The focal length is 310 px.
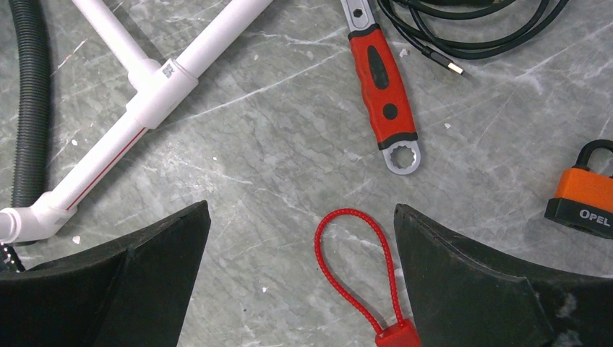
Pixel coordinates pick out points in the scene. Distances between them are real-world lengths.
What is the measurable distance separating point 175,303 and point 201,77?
259mm

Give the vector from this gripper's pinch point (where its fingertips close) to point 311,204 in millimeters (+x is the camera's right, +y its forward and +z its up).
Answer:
(5, 140, -11)

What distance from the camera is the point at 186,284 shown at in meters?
0.124

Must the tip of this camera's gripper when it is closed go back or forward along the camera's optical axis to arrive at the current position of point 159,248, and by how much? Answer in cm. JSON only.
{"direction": "back", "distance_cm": 4.6}

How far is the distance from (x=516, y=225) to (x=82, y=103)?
45.0cm

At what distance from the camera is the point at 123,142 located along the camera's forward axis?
1.000ft

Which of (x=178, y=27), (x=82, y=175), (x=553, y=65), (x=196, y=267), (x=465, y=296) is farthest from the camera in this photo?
(x=178, y=27)

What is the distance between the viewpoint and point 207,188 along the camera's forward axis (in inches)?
12.21

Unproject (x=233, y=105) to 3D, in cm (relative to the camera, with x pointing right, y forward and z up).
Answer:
(-7.8, 31.1, 6.6)

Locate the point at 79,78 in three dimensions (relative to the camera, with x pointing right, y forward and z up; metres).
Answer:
(-0.262, 0.350, 0.106)

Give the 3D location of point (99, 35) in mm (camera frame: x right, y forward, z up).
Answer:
(-222, 323, 143)

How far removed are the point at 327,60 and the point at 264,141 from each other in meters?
0.097

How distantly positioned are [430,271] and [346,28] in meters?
0.254

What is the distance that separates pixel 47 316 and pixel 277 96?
0.263m

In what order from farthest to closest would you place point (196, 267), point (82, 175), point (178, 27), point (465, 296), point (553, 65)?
1. point (178, 27)
2. point (82, 175)
3. point (553, 65)
4. point (196, 267)
5. point (465, 296)

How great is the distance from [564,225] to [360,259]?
0.164 m

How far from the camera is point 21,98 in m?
0.335

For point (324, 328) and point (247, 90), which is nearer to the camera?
point (324, 328)

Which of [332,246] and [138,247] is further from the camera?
[332,246]

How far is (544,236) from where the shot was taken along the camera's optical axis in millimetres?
251

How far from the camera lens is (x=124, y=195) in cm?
32.8

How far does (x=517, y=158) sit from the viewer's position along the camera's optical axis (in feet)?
0.849

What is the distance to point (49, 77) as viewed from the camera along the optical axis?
1.145ft

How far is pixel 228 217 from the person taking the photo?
0.998 ft

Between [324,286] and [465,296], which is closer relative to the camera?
[465,296]

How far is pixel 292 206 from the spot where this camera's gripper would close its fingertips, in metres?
0.145

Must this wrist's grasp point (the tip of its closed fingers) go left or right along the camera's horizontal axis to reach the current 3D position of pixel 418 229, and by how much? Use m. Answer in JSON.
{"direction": "right", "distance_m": 0.045}
